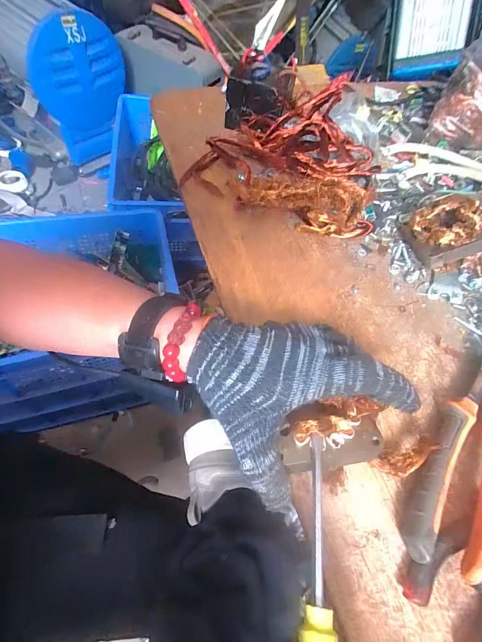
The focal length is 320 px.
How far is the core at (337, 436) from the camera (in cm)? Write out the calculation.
Edge pixels: (279, 445), (382, 437)
Actual size ≈ 7.4 cm
Size in the image = √((382 − 279)² + (445 − 437)²) = 103 px
Depth = focal length × actual size / size in the image = 320 × 7.4 / 103 = 23.0 cm
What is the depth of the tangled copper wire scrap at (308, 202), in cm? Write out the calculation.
Edge pixels: (243, 195), (369, 206)
Actual size ≈ 14.6 cm
Size in the image = √((369 − 243)² + (206 − 195)²) = 126 px
Depth = focal length × actual size / size in the image = 320 × 14.6 / 126 = 37.1 cm
